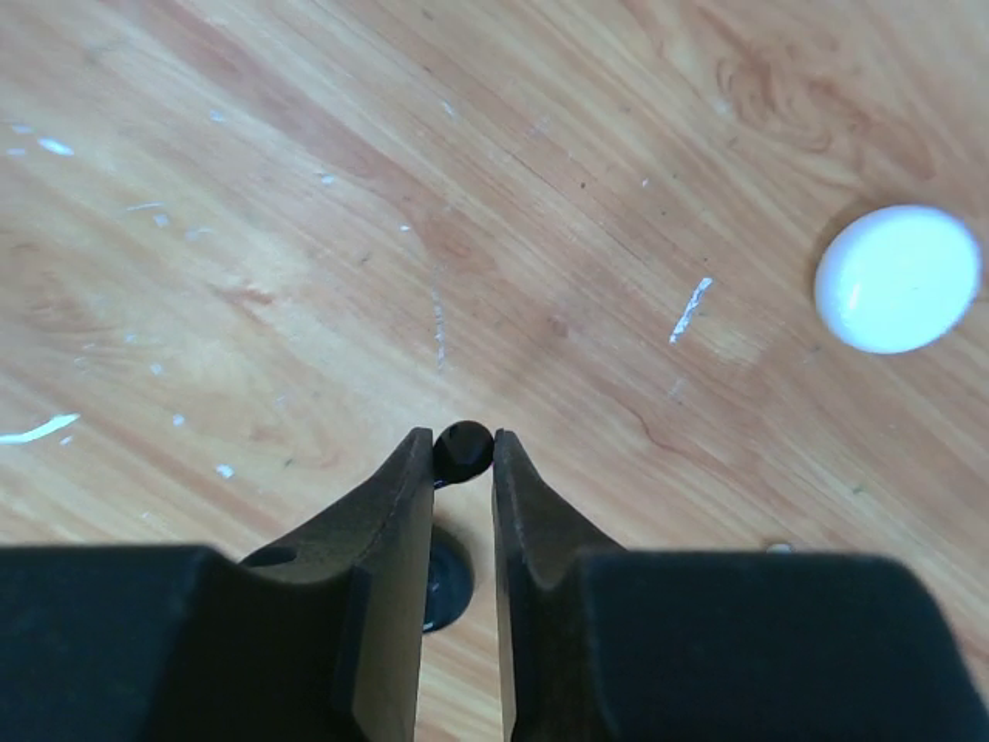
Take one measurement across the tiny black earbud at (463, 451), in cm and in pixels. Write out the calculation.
True span ≈ 1.5 cm
Endpoints: (463, 421), (463, 481)
Span in pixels = 481 - 421 = 60 px
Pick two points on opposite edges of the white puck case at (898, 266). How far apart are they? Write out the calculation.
True span ≈ 4.9 cm
Endpoints: (898, 206), (898, 353)
Span in pixels = 353 - 206 = 147 px
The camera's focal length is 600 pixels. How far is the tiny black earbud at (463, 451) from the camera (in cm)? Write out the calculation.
Depth = focal length * true span / span in pixels = 600 * 1.5 / 60 = 15.0 cm
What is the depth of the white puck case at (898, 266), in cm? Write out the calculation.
Depth = focal length * true span / span in pixels = 600 * 4.9 / 147 = 20.0 cm
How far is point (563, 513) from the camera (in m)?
0.093
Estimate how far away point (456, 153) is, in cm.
19.6
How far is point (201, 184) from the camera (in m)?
0.199
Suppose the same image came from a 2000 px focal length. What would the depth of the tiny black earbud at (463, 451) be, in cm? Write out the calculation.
Depth = focal length * true span / span in pixels = 2000 * 1.5 / 60 = 50.0 cm
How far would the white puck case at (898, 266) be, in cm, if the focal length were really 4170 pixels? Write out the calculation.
Depth = focal length * true span / span in pixels = 4170 * 4.9 / 147 = 139.0 cm
